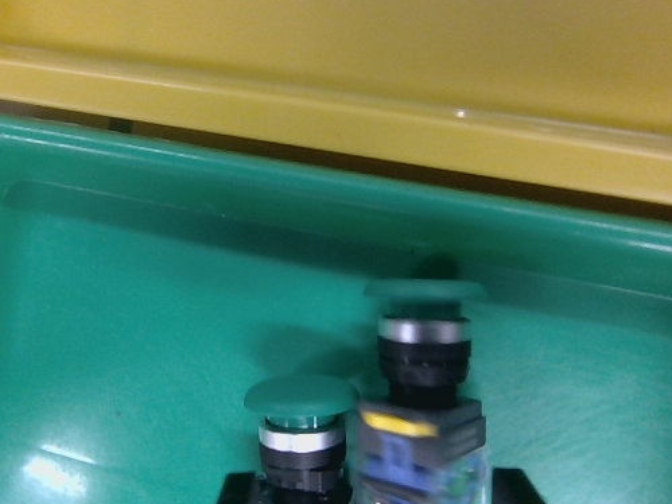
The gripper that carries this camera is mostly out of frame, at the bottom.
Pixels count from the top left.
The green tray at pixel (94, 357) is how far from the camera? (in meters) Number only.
0.249
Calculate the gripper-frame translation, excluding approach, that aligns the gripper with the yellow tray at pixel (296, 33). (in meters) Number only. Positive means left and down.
[0.023, -0.138]
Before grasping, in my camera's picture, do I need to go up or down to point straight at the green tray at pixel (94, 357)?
up
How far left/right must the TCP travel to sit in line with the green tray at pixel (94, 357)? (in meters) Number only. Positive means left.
0.104
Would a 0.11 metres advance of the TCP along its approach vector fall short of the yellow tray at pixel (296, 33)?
no
